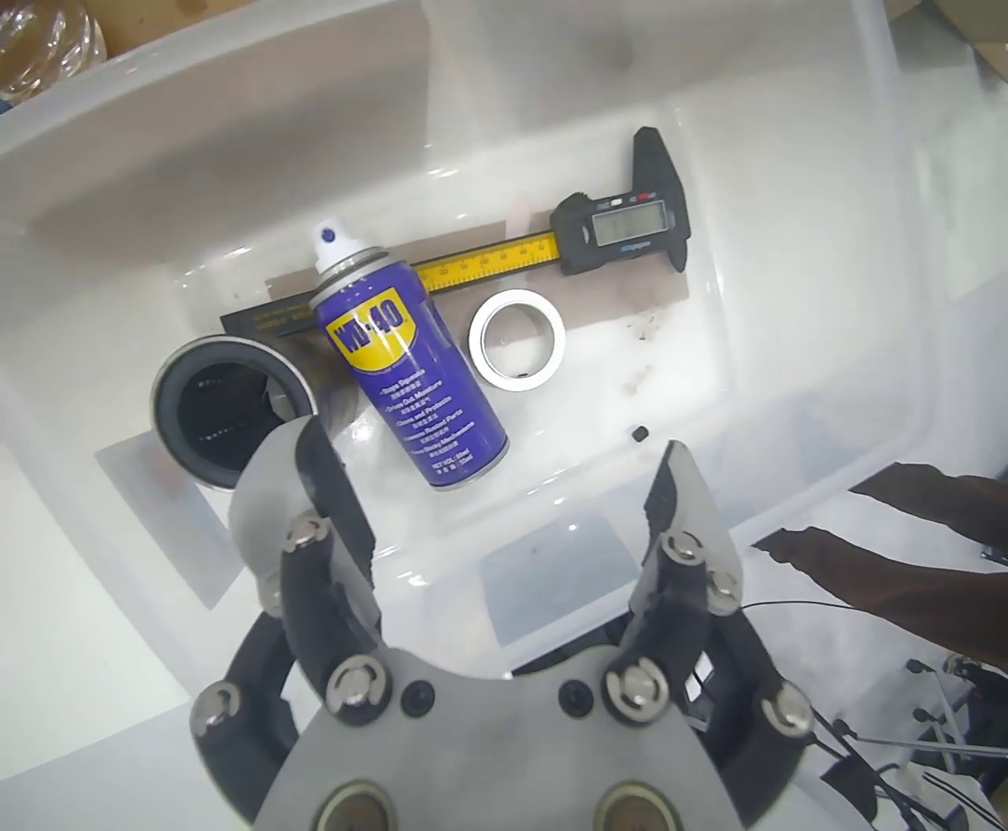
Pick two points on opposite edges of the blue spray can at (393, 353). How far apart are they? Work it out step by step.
True size ≈ 3.8 cm
Edge pixels: (356, 380), (442, 320)
Size in pixels = √((442 - 356)² + (380 - 320)²) = 105 px
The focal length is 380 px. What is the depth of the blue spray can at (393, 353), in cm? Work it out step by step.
Distance from the camera = focal length × true size / size in pixels = 380 × 3.8 / 105 = 13.8 cm
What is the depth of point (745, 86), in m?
0.198
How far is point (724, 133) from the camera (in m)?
0.201
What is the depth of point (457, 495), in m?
0.210
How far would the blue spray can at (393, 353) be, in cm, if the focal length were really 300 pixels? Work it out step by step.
Distance from the camera = focal length × true size / size in pixels = 300 × 3.8 / 105 = 10.9 cm
